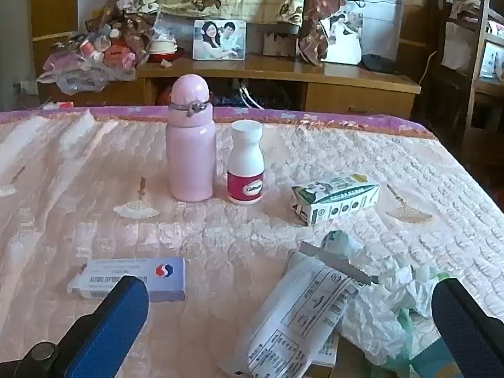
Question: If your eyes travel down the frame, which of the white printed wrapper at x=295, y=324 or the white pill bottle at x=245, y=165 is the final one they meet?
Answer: the white printed wrapper

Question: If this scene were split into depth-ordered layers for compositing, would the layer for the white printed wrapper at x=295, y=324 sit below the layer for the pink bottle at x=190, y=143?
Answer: no

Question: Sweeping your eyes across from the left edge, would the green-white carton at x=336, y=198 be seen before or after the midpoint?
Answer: after

